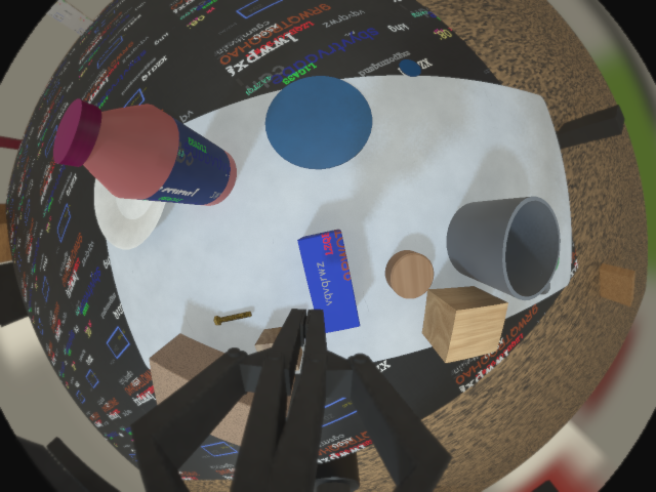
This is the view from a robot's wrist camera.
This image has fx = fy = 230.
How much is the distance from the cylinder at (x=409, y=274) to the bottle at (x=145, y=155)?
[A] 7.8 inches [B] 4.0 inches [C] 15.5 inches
A
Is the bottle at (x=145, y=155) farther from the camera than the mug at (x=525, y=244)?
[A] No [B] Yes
A
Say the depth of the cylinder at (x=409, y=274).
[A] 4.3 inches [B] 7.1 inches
B
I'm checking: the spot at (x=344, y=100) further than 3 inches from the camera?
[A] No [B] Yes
B
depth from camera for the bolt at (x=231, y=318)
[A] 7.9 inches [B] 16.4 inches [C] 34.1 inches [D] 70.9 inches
A
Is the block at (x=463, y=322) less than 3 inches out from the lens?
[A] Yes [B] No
B
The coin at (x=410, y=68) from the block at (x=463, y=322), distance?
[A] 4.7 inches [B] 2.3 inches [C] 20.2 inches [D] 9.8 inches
D
